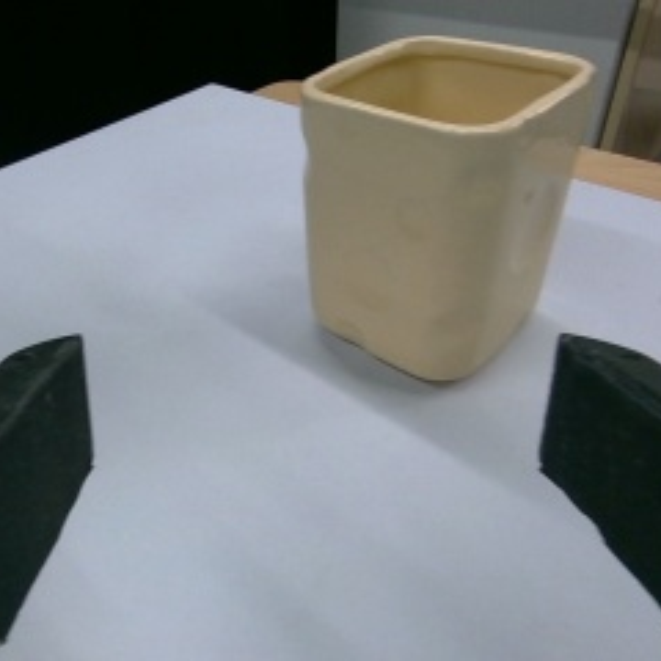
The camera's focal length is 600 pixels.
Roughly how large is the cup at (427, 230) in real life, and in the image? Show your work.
Actual span: about 13.2 cm
Edges: (409, 371), (453, 41)
Apparent span = sqrt((453 - 409)^2 + (371 - 41)^2) = 333 px
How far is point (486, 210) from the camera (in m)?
0.185
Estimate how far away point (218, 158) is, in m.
0.432
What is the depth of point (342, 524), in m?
0.200
